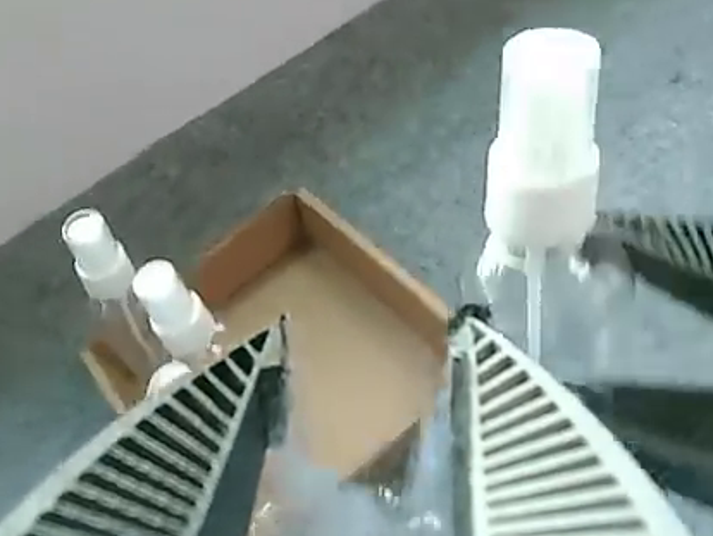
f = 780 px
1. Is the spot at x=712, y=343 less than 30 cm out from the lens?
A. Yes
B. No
B. No
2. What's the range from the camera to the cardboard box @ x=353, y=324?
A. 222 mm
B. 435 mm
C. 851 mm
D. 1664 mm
B. 435 mm
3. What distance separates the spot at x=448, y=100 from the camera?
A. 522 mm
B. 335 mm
A. 522 mm
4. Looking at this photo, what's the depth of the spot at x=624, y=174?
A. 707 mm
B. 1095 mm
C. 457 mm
C. 457 mm
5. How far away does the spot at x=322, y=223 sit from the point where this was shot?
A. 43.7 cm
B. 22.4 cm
A. 43.7 cm
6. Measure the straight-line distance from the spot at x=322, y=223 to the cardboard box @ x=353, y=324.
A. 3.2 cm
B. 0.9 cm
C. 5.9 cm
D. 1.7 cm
C. 5.9 cm
